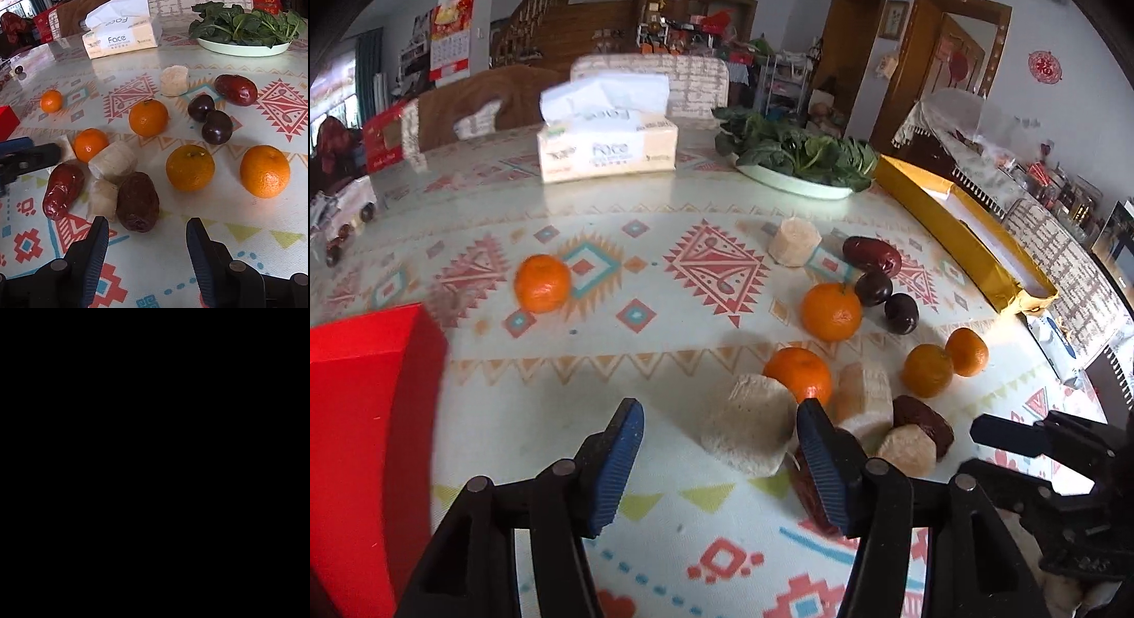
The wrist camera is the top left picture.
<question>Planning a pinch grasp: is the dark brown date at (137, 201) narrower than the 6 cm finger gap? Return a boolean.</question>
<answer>True</answer>
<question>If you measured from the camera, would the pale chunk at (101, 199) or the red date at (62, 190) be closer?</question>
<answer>pale chunk</answer>
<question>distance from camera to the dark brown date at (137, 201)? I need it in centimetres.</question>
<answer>13.7</answer>
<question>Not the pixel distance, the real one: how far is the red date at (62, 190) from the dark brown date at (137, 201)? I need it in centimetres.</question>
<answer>6.3</answer>
